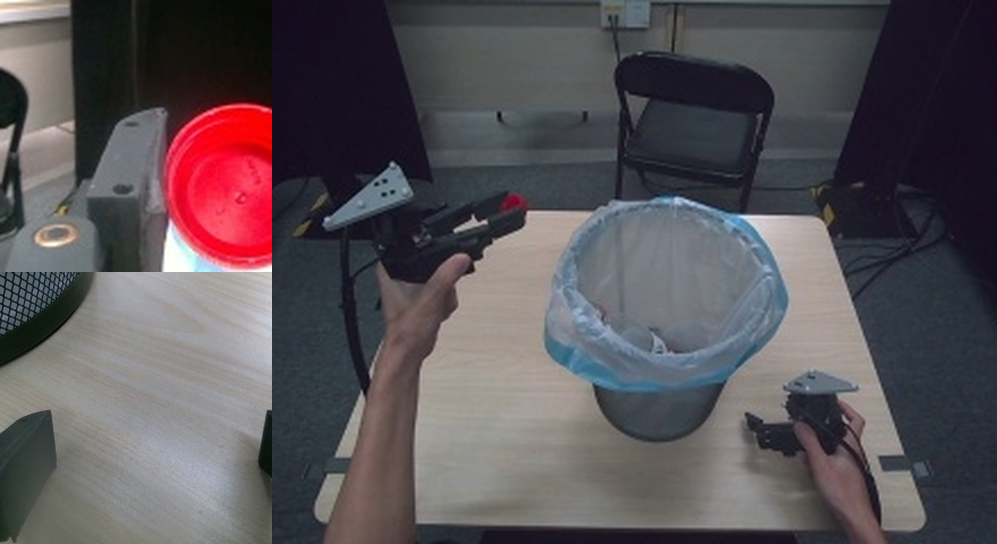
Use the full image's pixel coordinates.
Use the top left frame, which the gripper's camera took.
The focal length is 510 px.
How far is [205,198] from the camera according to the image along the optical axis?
0.333 feet

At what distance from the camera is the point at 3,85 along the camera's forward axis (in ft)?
3.358

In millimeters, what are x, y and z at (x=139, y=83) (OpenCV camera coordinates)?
(18, -188, 1814)

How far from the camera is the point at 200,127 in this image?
0.103m

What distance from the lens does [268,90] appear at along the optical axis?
156.1 centimetres

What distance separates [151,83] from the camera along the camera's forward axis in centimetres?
186.4

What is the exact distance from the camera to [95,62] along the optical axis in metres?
1.650

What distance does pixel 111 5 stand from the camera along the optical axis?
5.329 feet

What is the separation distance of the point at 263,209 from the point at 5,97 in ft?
3.271

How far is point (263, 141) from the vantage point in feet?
0.346

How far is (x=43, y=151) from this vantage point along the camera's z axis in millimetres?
2163

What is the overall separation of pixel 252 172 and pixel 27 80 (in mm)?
1883

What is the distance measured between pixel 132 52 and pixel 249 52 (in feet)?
1.339

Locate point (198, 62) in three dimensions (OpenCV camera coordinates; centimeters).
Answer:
(21.6, -25.3, 172.1)

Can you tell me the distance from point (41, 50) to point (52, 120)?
30.2cm

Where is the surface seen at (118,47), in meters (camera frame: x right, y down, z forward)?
(-0.053, -0.293, 1.701)

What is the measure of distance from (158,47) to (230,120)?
1.751 meters
